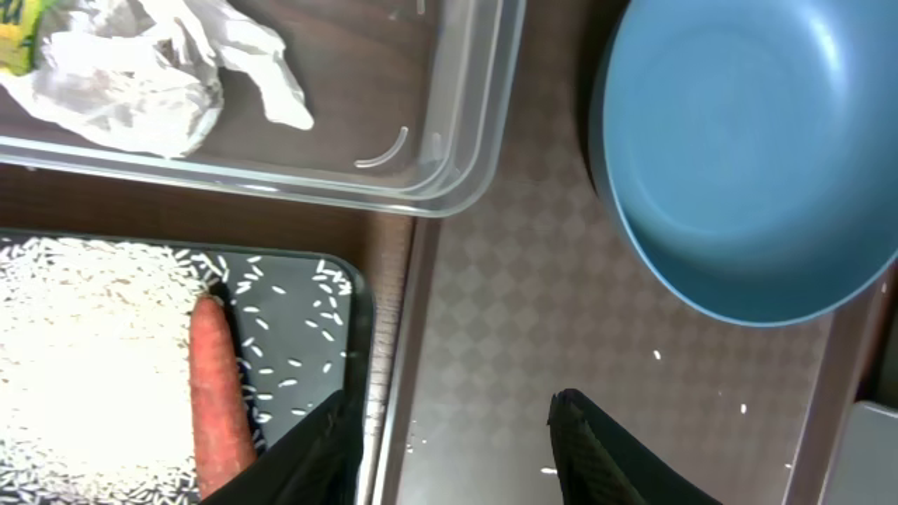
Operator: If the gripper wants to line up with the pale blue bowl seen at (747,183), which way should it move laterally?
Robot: Right.
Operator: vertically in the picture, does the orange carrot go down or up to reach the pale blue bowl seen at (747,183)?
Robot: Up.
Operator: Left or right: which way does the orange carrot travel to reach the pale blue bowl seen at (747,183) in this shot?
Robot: Right.
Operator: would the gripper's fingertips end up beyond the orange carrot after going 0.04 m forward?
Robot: No.
